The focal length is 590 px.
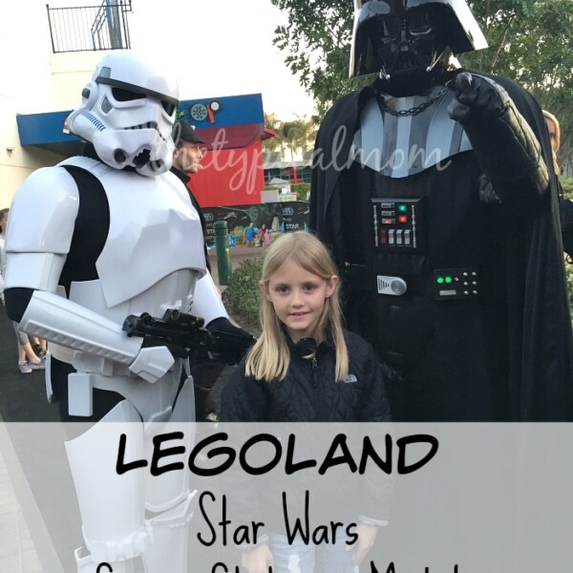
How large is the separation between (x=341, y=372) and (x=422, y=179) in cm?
63

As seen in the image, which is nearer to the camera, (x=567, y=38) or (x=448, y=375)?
(x=448, y=375)

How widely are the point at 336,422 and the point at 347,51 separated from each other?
451 cm

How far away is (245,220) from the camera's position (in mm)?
13680

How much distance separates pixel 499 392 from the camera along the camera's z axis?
70.6 inches

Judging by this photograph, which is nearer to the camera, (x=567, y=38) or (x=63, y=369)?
(x=63, y=369)

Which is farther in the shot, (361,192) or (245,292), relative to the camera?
(245,292)

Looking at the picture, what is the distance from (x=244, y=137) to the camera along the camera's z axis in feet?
33.3

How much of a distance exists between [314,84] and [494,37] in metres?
1.68

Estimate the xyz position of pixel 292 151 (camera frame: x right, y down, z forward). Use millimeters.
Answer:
(492, -10705, 46375)

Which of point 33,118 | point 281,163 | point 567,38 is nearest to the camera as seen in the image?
point 567,38

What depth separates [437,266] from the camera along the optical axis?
5.69 feet

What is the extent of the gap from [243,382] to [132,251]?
0.51 meters

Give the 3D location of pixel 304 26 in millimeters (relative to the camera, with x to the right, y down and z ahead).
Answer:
(165, -2436, 5480)

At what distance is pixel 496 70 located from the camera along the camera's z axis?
5551 millimetres

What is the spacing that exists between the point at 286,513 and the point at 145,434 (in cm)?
52

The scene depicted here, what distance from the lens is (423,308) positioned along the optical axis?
5.82 ft

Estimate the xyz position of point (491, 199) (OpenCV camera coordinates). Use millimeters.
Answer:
(570, -243, 1629)

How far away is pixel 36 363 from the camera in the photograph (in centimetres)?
566

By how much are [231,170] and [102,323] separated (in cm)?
1270

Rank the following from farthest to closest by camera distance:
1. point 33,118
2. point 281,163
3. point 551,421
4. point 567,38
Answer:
point 281,163
point 33,118
point 567,38
point 551,421

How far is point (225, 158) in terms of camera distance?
1348 cm

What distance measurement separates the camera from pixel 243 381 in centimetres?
153
